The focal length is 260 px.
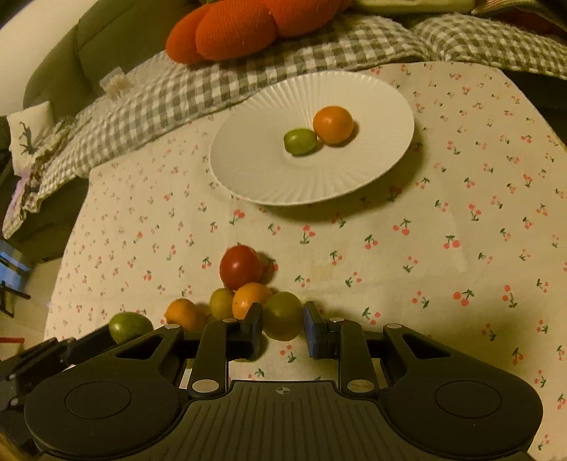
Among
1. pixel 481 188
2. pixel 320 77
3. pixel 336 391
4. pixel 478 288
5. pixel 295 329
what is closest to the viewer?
pixel 336 391

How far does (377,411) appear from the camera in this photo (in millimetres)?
47

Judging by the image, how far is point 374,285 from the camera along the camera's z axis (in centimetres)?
18.8

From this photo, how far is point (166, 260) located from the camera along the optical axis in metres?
0.27

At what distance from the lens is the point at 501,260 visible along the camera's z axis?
15.8 cm

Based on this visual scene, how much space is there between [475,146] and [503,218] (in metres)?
0.09

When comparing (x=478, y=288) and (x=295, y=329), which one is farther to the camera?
(x=478, y=288)

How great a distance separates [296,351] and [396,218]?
13.4 cm

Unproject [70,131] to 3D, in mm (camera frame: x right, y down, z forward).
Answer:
(-800, -426, 678)

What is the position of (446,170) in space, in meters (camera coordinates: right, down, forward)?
(0.155, -0.072, 0.211)

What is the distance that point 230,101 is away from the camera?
360mm

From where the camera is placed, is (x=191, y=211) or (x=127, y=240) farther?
(x=127, y=240)

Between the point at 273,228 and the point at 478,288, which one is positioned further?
the point at 273,228

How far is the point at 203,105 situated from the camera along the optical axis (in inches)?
14.61

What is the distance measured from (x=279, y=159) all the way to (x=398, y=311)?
0.631 ft

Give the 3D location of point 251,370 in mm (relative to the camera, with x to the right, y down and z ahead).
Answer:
(-26, 97, 188)

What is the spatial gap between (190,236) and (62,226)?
2.624ft

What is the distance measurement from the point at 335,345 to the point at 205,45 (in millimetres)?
423

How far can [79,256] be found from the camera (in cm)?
34.4

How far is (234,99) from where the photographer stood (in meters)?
0.36

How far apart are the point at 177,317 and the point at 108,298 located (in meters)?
0.16

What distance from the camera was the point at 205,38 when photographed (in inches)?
11.63

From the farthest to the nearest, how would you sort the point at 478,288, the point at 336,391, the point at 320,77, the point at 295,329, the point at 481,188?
the point at 320,77 > the point at 481,188 > the point at 478,288 > the point at 295,329 > the point at 336,391
